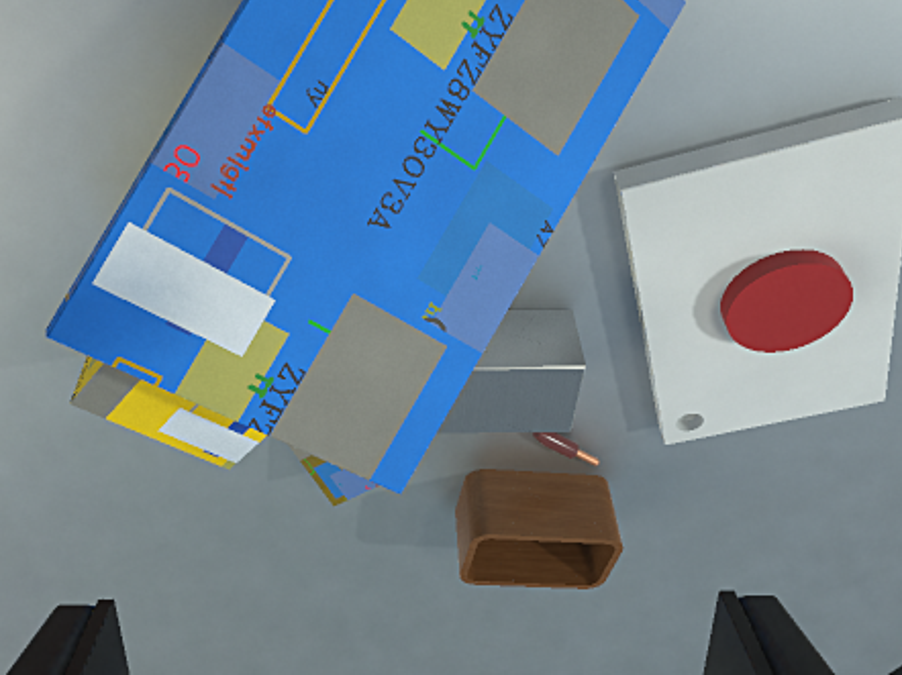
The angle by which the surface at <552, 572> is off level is 90 deg.
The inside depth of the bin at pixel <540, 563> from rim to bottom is 1.4 inches.
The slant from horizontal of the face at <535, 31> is 36 deg.
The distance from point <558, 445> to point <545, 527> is 1.7 inches.
